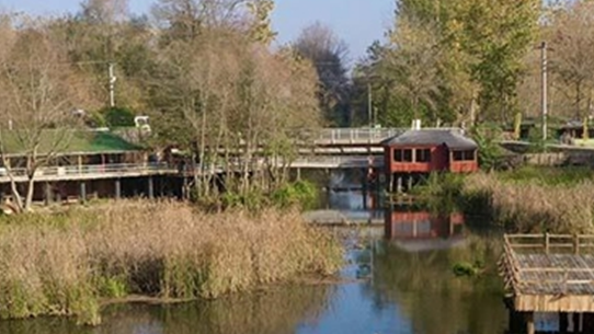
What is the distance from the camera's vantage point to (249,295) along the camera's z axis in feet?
101

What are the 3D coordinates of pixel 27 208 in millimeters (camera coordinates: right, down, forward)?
(-11246, 1801, 45486)

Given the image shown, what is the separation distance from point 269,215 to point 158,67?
25.8 meters

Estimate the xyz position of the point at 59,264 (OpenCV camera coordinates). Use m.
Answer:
(-6.26, 2.62, 28.51)

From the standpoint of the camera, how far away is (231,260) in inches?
1208

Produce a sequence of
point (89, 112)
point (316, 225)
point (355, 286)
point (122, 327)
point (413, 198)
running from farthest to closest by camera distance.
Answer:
point (89, 112) > point (413, 198) > point (316, 225) > point (355, 286) > point (122, 327)

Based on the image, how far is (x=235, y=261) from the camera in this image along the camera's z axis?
30775 millimetres

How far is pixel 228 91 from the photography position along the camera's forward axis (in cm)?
5384

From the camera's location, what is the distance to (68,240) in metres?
30.5

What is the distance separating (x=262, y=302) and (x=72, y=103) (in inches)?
1262

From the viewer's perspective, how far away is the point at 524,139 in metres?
71.4

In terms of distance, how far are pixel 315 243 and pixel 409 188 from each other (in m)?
25.5

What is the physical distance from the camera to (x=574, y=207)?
127ft

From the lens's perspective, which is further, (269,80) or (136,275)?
(269,80)

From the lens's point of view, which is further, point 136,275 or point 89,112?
point 89,112

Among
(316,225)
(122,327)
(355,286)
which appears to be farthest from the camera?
(316,225)

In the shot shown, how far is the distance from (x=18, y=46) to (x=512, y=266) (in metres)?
46.8

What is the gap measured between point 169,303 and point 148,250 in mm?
2262

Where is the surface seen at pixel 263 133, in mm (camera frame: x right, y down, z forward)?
(-1672, -1726, 54561)

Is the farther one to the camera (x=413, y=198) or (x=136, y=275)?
(x=413, y=198)

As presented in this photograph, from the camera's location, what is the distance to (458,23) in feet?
241

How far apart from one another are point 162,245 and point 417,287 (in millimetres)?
8027

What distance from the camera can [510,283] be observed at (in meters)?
25.0
